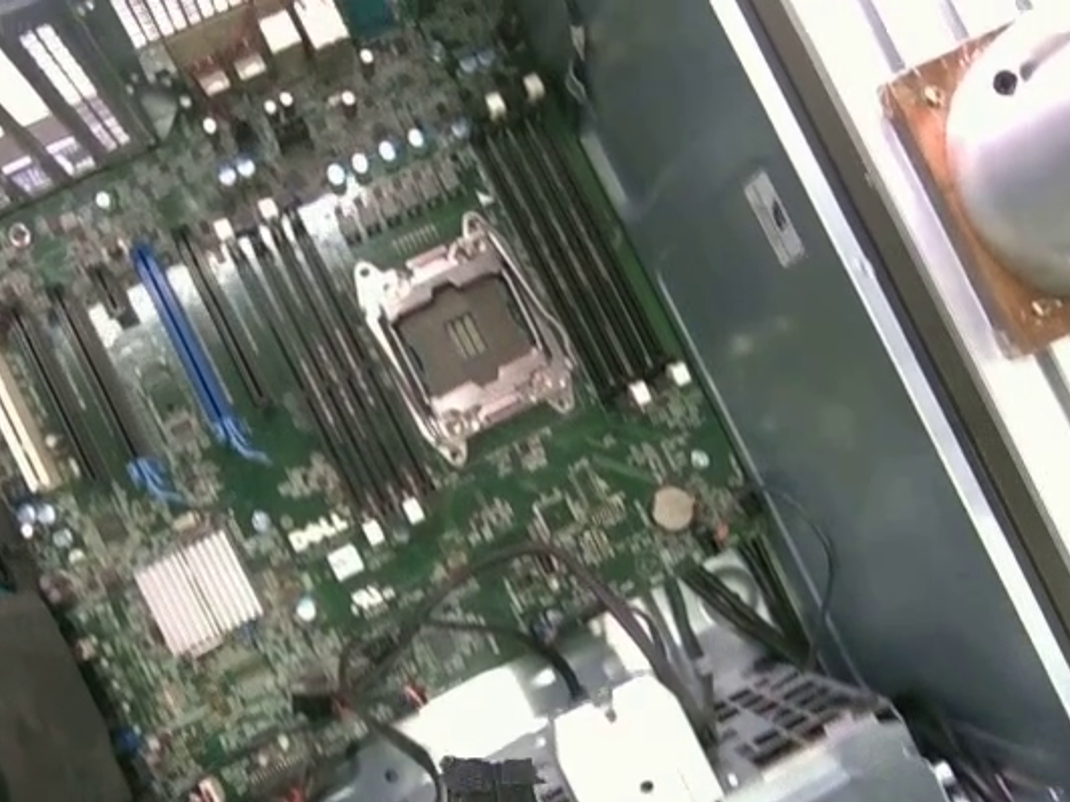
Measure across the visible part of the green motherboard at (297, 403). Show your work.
True span ≈ 30.8 cm
Endpoints: (27, 541), (623, 238)
Span in the image = √((623 - 27)² + (541 - 238)²) = 669 px
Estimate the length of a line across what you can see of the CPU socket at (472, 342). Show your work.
True span ≈ 8.6 cm
Endpoints: (427, 252), (510, 418)
Span in the image = √((510 - 427)² + (418 - 252)²) = 186 px
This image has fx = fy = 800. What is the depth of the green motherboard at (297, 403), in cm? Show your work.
Distance from the camera = focal length · true span / span in the image = 800 · 30.8 / 669 = 36.8 cm
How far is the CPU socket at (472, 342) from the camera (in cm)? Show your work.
Distance from the camera = focal length · true span / span in the image = 800 · 8.6 / 186 = 37.0 cm
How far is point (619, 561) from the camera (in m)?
0.371
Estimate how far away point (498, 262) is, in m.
0.366
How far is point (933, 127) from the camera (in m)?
0.404
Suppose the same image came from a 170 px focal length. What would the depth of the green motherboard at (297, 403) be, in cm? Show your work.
Distance from the camera = focal length · true span / span in the image = 170 · 30.8 / 669 = 7.8 cm
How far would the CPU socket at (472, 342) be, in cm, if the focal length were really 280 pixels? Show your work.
Distance from the camera = focal length · true span / span in the image = 280 · 8.6 / 186 = 12.9 cm
